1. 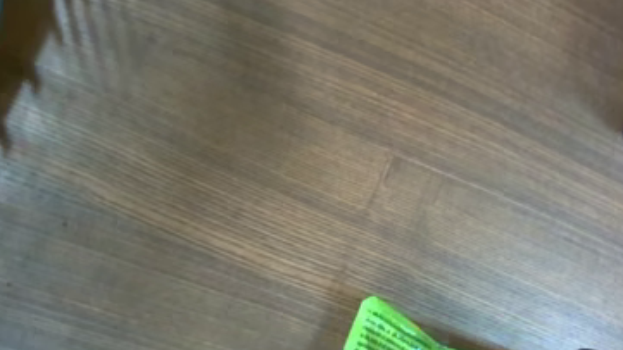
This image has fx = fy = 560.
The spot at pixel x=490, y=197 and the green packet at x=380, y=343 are 124 mm apart.
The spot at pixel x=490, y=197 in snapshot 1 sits 378 mm from the camera.
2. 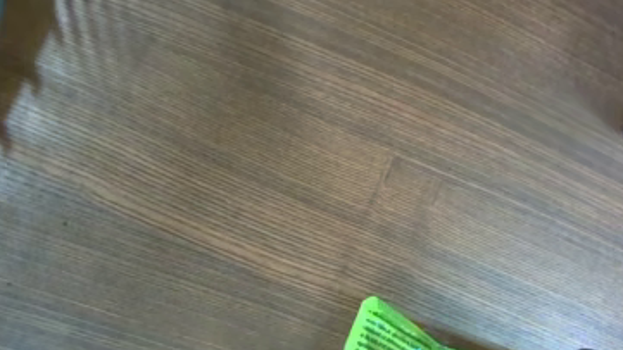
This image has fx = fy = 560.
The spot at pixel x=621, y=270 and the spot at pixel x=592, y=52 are 154 mm apart.
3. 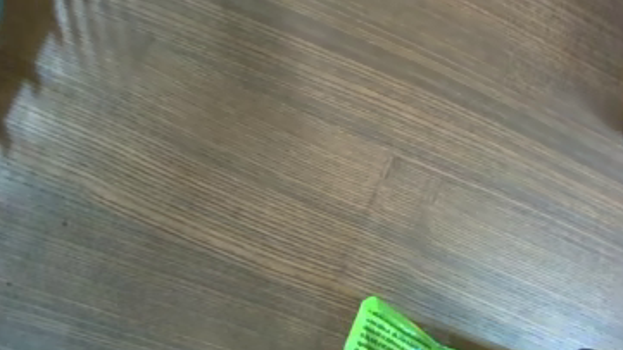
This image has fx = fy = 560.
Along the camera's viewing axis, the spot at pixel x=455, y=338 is 372 mm out.
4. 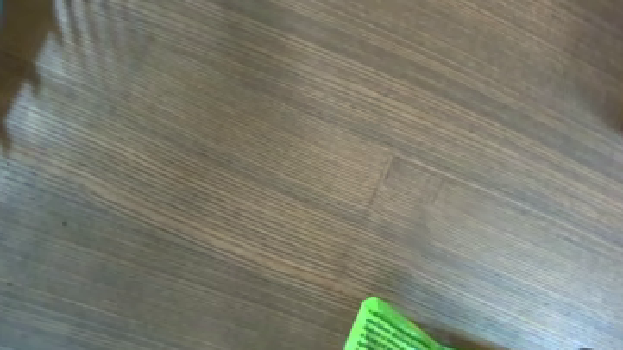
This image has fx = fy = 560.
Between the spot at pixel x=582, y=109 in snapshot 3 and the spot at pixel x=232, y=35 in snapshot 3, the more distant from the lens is the spot at pixel x=582, y=109 in snapshot 3.
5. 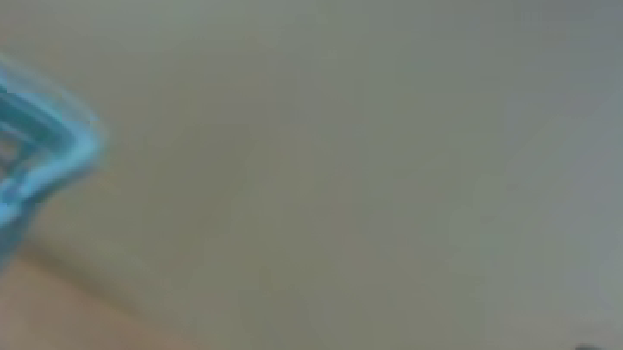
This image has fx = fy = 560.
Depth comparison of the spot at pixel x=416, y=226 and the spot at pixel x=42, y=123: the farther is the spot at pixel x=416, y=226.
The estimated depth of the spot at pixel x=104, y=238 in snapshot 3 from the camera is 318 mm.
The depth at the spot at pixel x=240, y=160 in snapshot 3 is 336 mm.
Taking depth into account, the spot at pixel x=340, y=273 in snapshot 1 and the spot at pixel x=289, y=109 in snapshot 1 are 107 mm apart.
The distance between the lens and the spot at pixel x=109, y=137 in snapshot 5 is 667 mm.
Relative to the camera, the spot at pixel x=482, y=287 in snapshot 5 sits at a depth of 751 mm.
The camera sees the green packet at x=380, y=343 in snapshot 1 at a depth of 336 mm.
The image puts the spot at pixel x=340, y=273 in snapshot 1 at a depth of 354 mm.
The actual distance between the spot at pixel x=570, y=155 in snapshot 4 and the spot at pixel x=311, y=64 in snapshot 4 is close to 190 mm.
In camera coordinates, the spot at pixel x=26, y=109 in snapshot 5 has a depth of 428 mm.
